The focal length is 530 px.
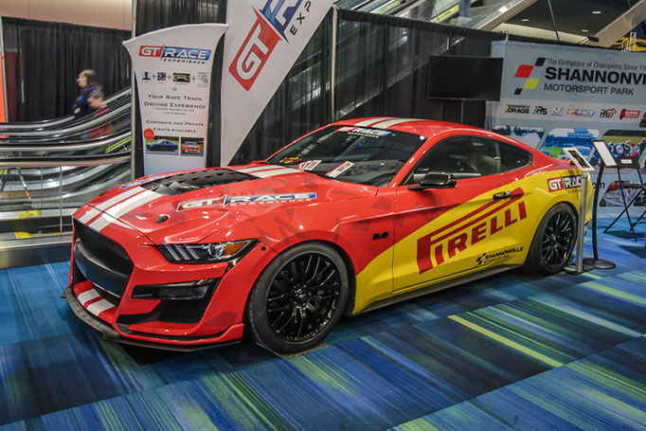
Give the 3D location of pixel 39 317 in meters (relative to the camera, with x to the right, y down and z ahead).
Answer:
(-1.79, 0.65, 3.32)

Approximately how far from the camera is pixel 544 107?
755 centimetres

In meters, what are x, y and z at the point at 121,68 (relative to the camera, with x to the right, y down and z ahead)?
(-4.42, -3.22, 11.53)

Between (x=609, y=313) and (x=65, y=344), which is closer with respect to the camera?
(x=65, y=344)

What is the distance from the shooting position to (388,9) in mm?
8945

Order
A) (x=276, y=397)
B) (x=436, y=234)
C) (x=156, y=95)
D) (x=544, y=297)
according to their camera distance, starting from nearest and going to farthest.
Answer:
1. (x=276, y=397)
2. (x=436, y=234)
3. (x=544, y=297)
4. (x=156, y=95)

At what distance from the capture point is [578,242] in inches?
186

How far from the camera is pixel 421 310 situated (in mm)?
3748

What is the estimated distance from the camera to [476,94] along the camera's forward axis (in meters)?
7.15

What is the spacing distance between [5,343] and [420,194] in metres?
2.60

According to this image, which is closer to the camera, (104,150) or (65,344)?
(65,344)

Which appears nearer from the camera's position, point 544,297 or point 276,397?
point 276,397

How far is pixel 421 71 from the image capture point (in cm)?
712

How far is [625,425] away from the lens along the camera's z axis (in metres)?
2.47

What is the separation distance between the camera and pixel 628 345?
3.34 metres

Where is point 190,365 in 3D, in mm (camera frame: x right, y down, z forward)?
(-710, 804, 2820)

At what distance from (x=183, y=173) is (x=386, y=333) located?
68.5 inches

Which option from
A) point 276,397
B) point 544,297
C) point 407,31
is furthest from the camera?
point 407,31

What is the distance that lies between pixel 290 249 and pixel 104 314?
3.37ft

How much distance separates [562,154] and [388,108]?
2952 mm

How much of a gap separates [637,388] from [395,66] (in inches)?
198

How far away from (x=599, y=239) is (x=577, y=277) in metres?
1.84

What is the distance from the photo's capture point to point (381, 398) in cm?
259
